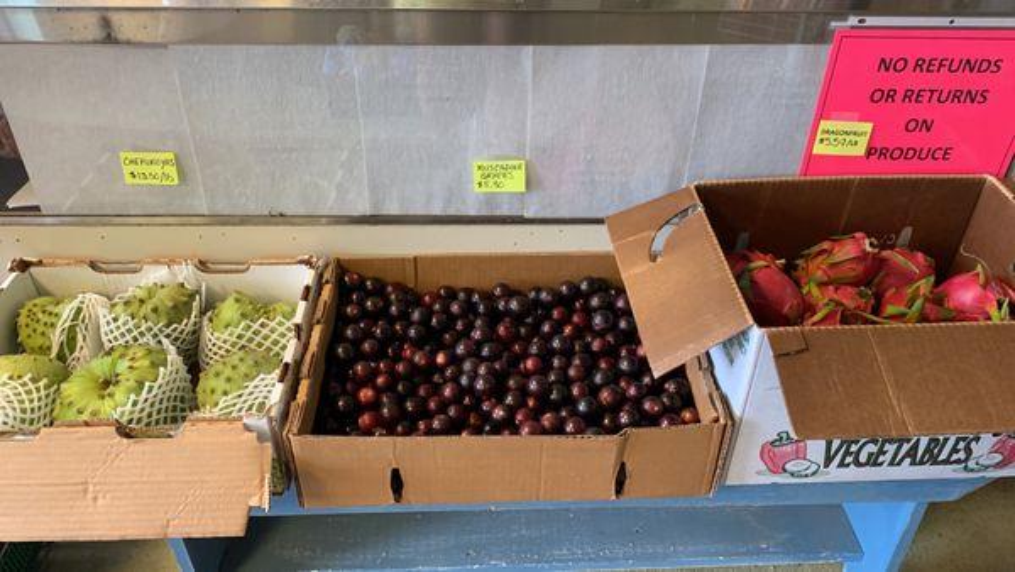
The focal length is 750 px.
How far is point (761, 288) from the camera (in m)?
1.18
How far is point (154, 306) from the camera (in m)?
1.39
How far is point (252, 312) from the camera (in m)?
1.40
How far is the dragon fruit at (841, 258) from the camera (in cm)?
125.0
